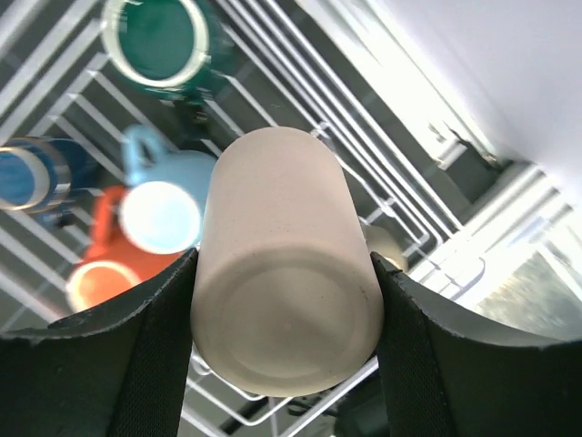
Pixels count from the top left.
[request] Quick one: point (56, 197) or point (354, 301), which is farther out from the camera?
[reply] point (56, 197)
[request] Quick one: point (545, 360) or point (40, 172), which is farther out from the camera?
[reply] point (40, 172)
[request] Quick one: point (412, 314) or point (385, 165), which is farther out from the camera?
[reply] point (385, 165)
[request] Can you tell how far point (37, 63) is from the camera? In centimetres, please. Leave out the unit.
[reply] 35.2
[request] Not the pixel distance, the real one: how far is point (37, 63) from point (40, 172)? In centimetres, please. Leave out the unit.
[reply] 14.4
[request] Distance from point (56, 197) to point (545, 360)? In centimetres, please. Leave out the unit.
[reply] 34.8
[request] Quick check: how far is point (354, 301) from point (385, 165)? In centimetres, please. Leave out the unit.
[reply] 31.2
